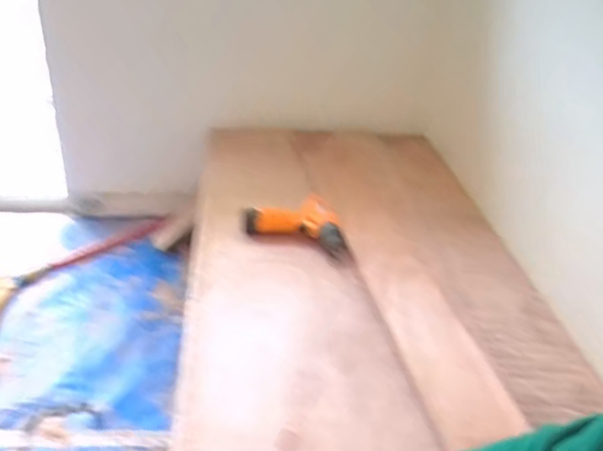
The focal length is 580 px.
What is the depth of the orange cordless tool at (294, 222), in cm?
127.8
